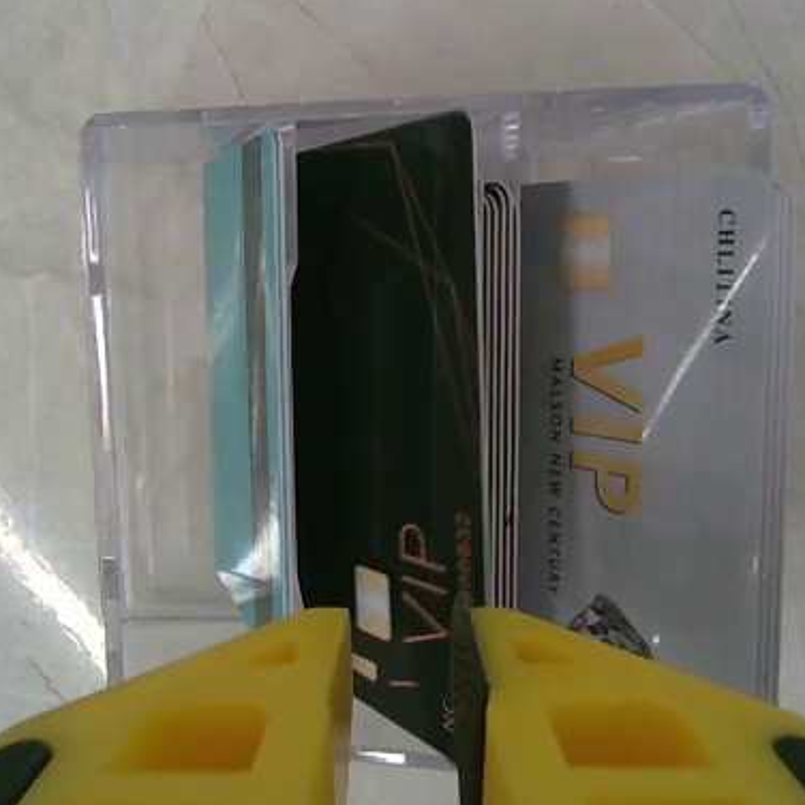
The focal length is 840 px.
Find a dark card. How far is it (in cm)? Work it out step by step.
Location: (386, 356)
Edges: (380, 132), (392, 719)
Span in the image = sqrt((392 - 380)^2 + (719 - 132)^2) = 587 px
True span: about 9.0 cm
Depth = focal length * true span / span in the image = 840 * 9.0 / 587 = 12.9 cm
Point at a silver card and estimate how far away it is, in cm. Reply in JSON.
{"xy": [639, 442], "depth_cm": 12.0}
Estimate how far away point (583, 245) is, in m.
0.120
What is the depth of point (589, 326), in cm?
12.1
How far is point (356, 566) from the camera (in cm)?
13.0
